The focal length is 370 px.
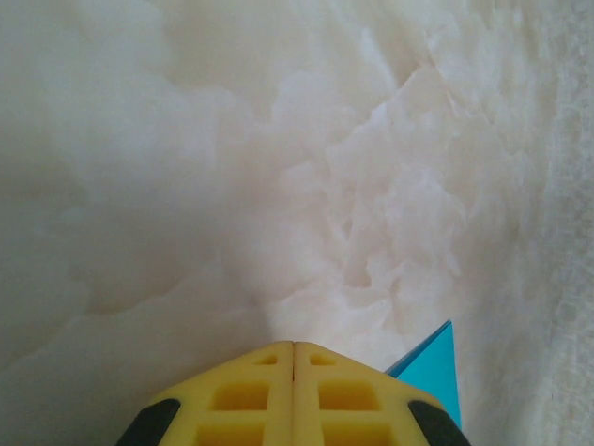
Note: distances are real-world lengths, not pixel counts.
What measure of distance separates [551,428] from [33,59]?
375 millimetres

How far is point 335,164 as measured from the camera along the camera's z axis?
0.115 metres

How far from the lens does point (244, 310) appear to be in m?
0.093

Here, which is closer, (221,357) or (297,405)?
(297,405)

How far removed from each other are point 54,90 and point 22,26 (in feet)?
0.035

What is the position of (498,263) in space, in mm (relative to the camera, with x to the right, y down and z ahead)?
(113, 23, 207)

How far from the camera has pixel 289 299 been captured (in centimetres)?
10.3

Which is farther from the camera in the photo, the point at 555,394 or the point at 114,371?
the point at 555,394

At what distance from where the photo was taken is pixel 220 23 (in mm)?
88

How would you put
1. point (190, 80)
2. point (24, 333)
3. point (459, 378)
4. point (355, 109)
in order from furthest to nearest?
point (459, 378) → point (355, 109) → point (190, 80) → point (24, 333)

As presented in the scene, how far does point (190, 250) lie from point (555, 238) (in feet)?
1.000

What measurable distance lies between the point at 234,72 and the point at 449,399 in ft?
0.533

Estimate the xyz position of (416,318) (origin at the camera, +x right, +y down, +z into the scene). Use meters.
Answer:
(0.048, 0.038, 0.148)

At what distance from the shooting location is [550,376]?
280 millimetres

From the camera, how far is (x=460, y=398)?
0.176 m

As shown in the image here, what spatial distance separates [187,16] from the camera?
0.082 meters

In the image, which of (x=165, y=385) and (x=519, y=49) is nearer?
(x=165, y=385)

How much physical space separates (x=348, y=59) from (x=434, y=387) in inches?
5.29

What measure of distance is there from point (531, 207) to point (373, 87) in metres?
0.180

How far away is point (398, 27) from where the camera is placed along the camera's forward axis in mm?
139

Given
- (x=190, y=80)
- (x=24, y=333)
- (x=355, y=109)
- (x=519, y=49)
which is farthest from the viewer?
(x=519, y=49)

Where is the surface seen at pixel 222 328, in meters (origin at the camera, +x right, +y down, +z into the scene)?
(-0.018, 0.025, 0.088)

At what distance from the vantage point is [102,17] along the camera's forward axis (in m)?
0.070
